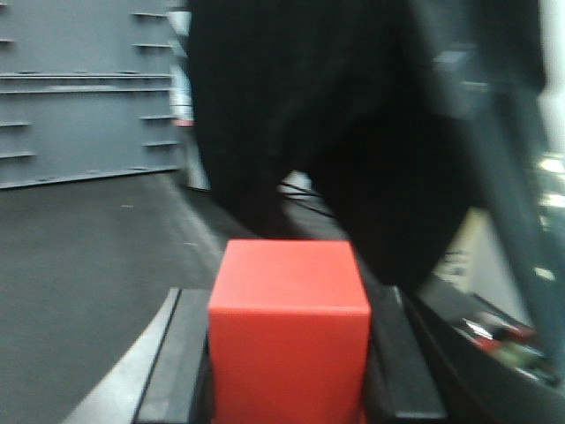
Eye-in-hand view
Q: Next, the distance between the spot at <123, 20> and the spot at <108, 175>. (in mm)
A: 347mm or so.
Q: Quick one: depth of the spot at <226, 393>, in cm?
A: Estimated at 8.8cm.
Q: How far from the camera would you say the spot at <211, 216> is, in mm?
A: Looks like 870mm.
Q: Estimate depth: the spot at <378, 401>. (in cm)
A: Close to 7.7cm.
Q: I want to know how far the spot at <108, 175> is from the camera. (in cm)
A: Maybe 103.8cm.
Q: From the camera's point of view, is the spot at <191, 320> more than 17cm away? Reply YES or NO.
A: NO.
